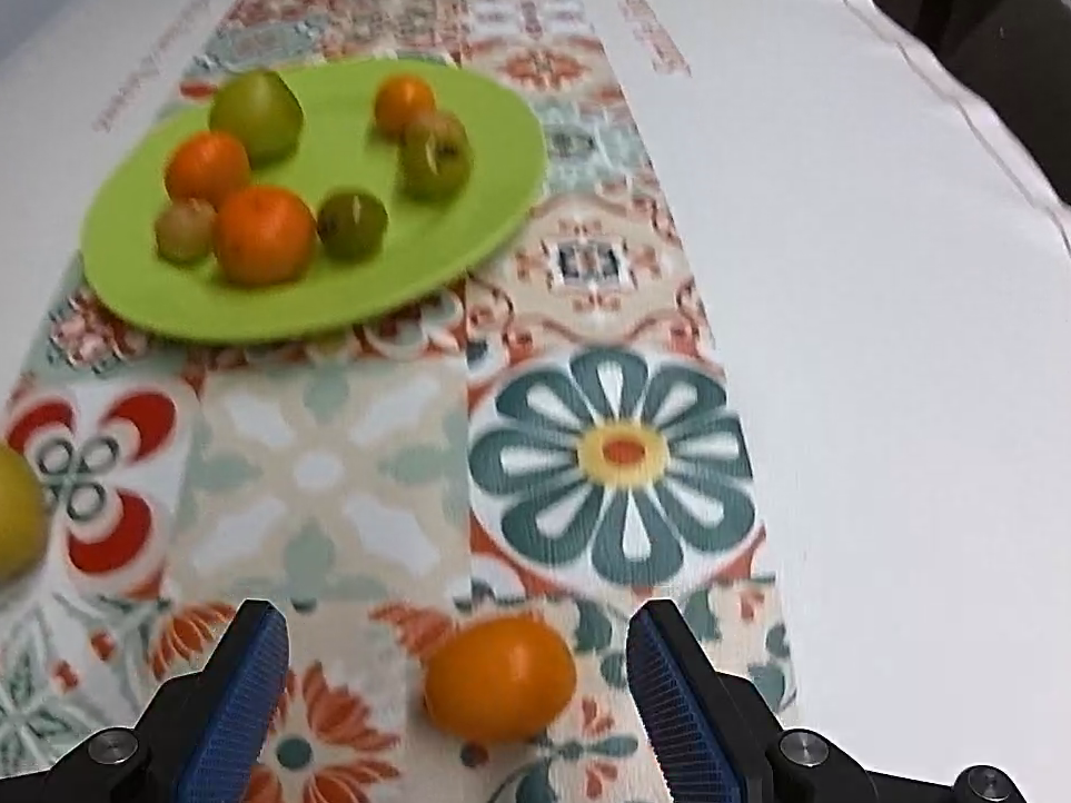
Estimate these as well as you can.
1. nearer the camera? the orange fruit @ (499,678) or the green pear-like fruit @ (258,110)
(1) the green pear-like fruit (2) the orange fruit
2
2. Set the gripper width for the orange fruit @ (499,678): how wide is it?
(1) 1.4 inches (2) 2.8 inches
1
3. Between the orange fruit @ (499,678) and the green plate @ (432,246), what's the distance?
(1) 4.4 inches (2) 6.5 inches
2
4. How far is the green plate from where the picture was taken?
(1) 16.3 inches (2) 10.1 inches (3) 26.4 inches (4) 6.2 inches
2
